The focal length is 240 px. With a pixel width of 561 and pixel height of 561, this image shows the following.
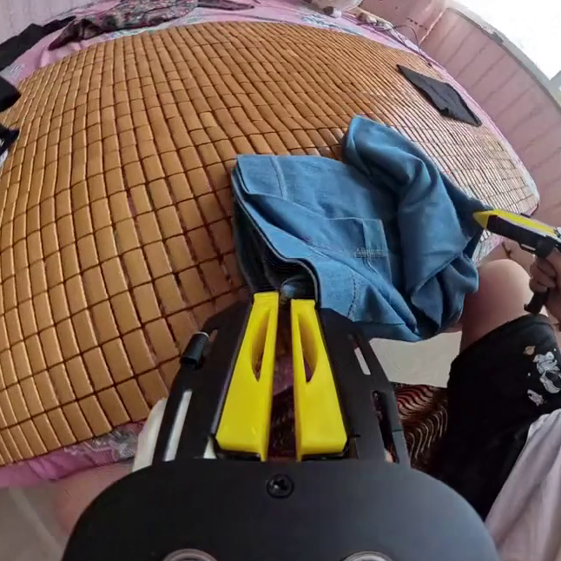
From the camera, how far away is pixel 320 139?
1.206ft

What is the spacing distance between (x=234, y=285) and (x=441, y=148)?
0.592m

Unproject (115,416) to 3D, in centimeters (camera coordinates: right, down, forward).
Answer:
(-16.7, 13.2, 18.9)

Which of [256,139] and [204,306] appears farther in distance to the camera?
[256,139]

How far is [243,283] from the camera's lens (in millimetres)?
262

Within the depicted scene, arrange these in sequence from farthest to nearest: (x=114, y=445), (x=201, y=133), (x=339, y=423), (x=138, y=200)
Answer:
(x=201, y=133), (x=138, y=200), (x=114, y=445), (x=339, y=423)

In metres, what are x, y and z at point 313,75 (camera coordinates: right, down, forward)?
(0.069, -0.474, 0.447)

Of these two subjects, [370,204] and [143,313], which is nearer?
[143,313]

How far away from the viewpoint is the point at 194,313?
9.47 inches

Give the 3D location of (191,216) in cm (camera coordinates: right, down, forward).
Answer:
(-10.5, -7.5, 27.3)

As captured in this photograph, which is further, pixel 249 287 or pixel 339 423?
pixel 249 287

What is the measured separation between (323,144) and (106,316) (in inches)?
15.27

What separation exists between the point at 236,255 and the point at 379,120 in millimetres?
442

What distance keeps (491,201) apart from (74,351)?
861 millimetres

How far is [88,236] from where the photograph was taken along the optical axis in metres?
0.233

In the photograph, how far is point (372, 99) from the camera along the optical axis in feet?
1.518

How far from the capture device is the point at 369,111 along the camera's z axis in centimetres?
43.6

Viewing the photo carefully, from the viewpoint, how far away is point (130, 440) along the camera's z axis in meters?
0.200

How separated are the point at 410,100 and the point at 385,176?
0.466 m

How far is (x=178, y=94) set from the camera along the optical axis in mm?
339

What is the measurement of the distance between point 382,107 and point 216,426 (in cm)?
65.0

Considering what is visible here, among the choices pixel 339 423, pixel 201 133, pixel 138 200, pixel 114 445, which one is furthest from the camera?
pixel 201 133

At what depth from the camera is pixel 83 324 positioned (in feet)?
0.678
